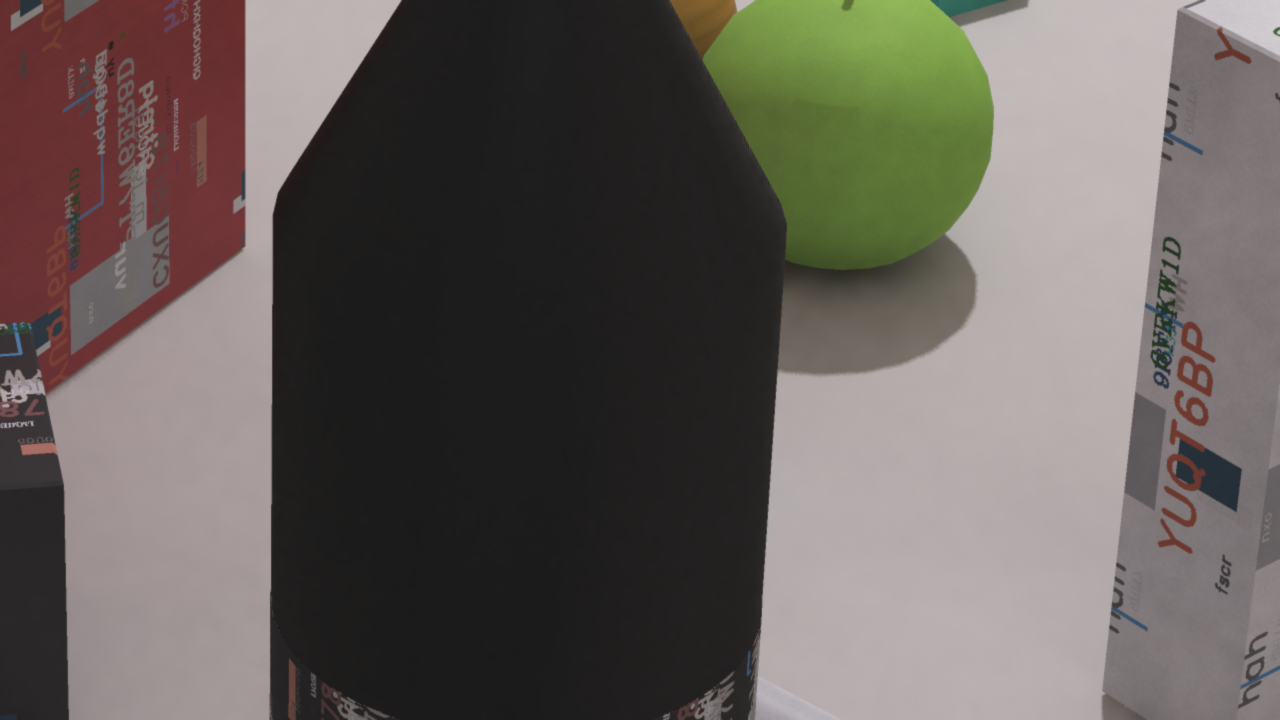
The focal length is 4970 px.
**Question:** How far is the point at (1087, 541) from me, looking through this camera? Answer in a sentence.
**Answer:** I'd say 1.20 m.

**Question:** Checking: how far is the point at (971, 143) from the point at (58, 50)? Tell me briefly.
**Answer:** Estimated: 0.24 m.

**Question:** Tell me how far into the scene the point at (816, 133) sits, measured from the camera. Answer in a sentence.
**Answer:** I'd estimate 1.26 m.

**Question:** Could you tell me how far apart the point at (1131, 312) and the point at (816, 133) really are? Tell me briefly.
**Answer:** Approximately 0.10 m.

